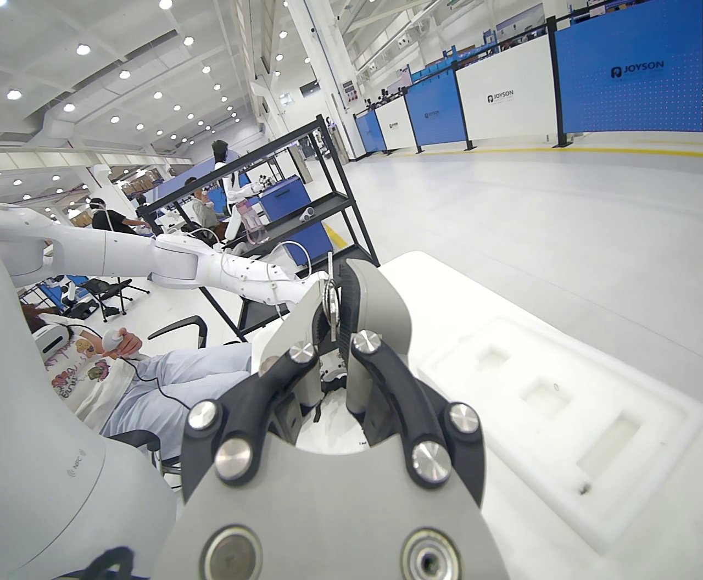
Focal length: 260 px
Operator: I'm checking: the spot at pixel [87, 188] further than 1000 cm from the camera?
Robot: No.
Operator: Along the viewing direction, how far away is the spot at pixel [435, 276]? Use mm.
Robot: Approximately 689 mm.
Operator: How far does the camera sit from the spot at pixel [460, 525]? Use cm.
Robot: Approximately 4.8 cm.
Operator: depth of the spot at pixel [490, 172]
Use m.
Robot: Approximately 2.887 m.
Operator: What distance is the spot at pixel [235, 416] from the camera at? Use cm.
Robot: Approximately 6.6 cm.
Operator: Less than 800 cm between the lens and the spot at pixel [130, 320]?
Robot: Yes.
